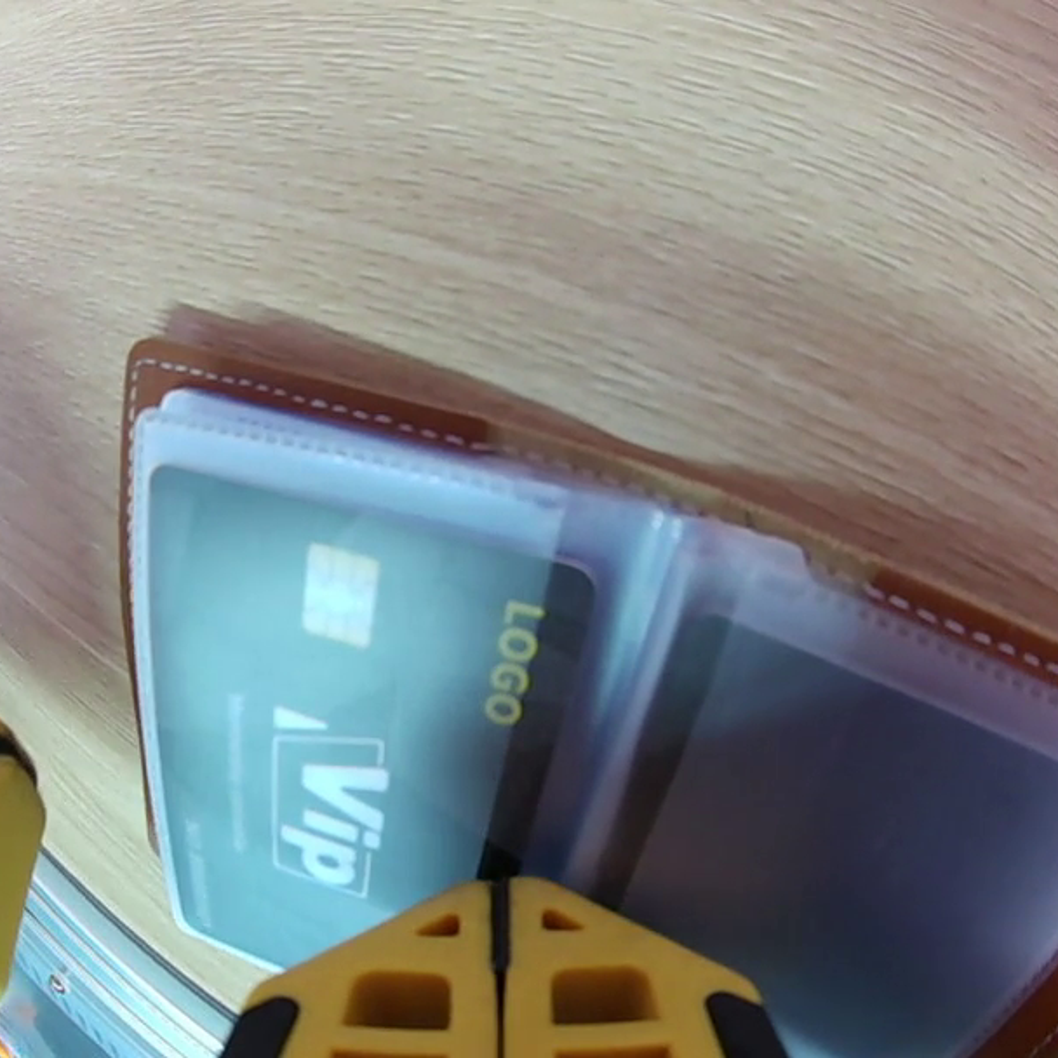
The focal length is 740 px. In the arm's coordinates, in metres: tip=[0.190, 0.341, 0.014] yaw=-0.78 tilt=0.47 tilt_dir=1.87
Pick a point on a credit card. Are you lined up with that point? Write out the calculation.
Credit card: at (364, 670)
Where the gripper would land: (542, 870)
Offset right in the picture ≈ -0.019 m
Offset up in the picture ≈ 0.033 m
Picture right, in the arm's axes = (cos(yaw), sin(yaw)) = (cos(-0.78), sin(-0.78)) = (0.711, -0.703)
Picture up, in the arm's axes = (-sin(yaw), cos(yaw)) = (0.703, 0.711)
Move = offset right · picture right + offset up · picture up = -0.019 · (0.711, -0.703) + 0.033 · (0.703, 0.711) = (0.010, 0.037) m
Goal = tip + move = (0.190, 0.341) + (0.010, 0.037) = (0.200, 0.378) m
Distance to move = √(0.010² + 0.037²) = 0.038 m
Lined up (within 0.02 m)? 0.038 ≥ 0.02, so no
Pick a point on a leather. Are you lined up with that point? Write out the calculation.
Leather: at (277, 361)
Where the gripper would land: (542, 870)
Offset right in the picture ≈ -0.037 m
Offset up in the picture ≈ 0.070 m
Picture right, in the arm's axes = (cos(yaw), sin(yaw)) = (cos(-0.78), sin(-0.78)) = (0.711, -0.703)
Picture up, in the arm's axes = (-sin(yaw), cos(yaw)) = (0.703, 0.711)
Move = offset right · picture right + offset up · picture up = -0.037 · (0.711, -0.703) + 0.070 · (0.703, 0.711) = (0.023, 0.076) m
Goal = tip + move = (0.190, 0.341) + (0.023, 0.076) = (0.213, 0.417) m
Distance to move = √(0.023² + 0.076²) = 0.079 m
Lined up (within 0.02 m)? 0.079 ≥ 0.02, so no
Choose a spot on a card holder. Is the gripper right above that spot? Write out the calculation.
Card holder: at (823, 770)
Where the gripper would land: (542, 870)
Offset right in the picture ≈ 0.035 m
Offset up in the picture ≈ 0.029 m
Picture right, in the arm's axes = (cos(yaw), sin(yaw)) = (cos(-0.78), sin(-0.78)) = (0.711, -0.703)
Picture up, in the arm's axes = (-sin(yaw), cos(yaw)) = (0.703, 0.711)
Move = offset right · picture right + offset up · picture up = 0.035 · (0.711, -0.703) + 0.029 · (0.703, 0.711) = (0.045, -0.004) m
Goal = tip + move = (0.190, 0.341) + (0.045, -0.004) = (0.235, 0.337) m
Distance to move = √(0.045² + (-0.004)²) = 0.045 m
Lined up (within 0.02 m)? 0.045 ≥ 0.02, so no
